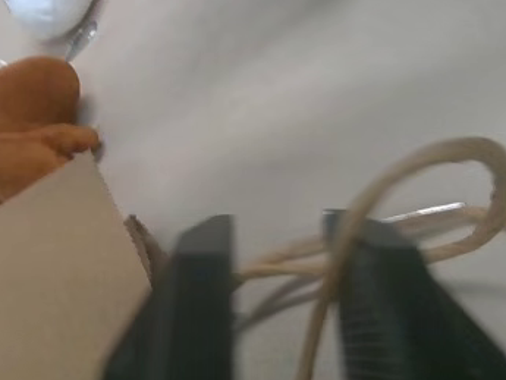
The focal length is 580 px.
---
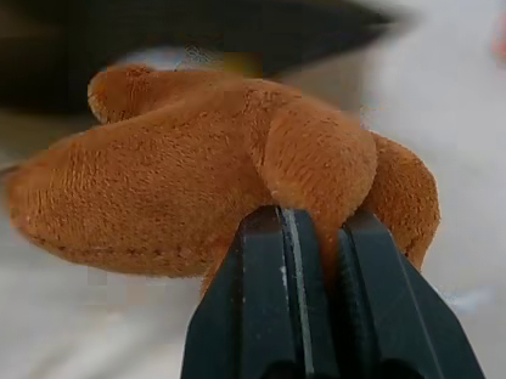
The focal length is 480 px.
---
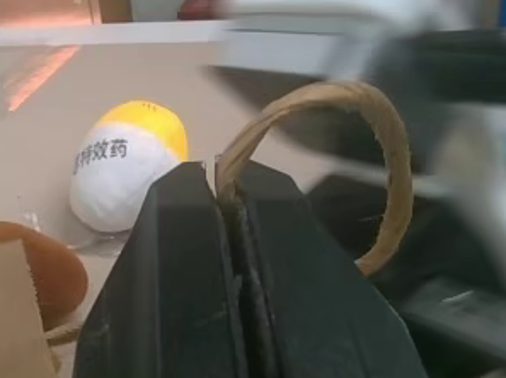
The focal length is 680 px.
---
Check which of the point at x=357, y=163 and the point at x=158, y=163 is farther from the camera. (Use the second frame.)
The point at x=158, y=163.
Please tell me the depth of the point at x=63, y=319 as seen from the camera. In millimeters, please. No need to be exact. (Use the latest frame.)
298 millimetres.
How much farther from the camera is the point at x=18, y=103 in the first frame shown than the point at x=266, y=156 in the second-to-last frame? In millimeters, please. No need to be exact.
172 millimetres.
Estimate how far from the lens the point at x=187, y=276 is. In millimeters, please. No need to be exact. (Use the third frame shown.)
67 millimetres.
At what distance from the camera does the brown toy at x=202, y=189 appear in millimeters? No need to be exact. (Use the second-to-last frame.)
109 millimetres.
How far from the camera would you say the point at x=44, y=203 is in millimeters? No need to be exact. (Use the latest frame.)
399 millimetres.
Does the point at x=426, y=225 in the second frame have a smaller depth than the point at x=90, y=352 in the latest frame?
No.
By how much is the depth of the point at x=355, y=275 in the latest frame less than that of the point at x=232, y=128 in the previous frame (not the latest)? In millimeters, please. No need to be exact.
39 millimetres.
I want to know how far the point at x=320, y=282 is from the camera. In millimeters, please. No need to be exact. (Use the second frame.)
69 millimetres.
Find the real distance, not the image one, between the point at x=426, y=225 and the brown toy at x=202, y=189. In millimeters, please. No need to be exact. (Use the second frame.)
50 millimetres.
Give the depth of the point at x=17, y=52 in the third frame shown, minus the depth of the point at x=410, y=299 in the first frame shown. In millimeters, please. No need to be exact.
624 millimetres.
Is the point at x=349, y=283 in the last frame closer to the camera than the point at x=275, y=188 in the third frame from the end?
Yes.
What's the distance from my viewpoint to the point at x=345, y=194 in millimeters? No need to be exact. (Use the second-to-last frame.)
85 millimetres.
